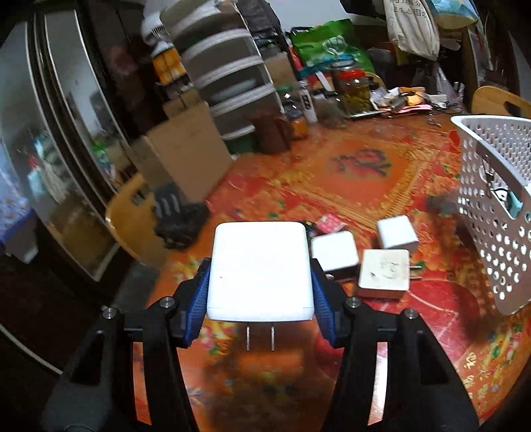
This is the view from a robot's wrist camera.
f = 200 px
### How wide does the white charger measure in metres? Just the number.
0.052

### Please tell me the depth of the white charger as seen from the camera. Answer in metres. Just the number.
0.099

